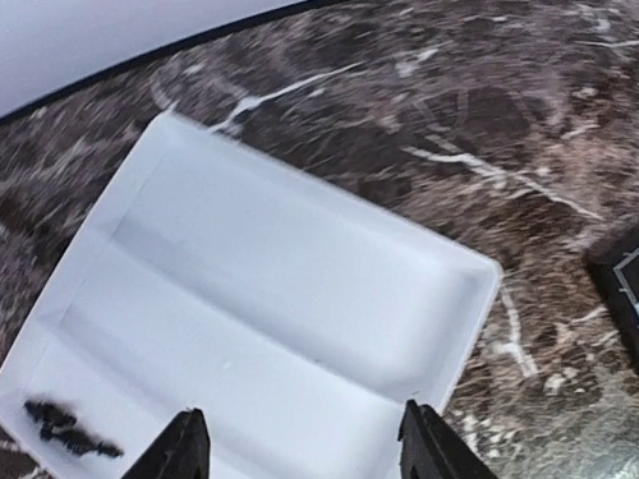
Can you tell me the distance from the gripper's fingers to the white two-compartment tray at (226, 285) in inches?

~8.3 inches

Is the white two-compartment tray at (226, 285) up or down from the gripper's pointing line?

down

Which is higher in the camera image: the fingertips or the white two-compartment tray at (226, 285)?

the white two-compartment tray at (226, 285)

